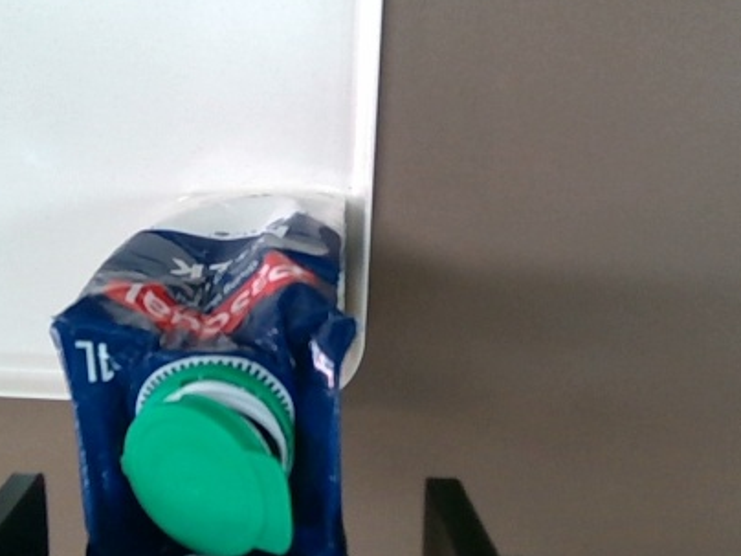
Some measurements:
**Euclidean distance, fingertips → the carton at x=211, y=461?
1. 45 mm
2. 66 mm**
1. 45 mm

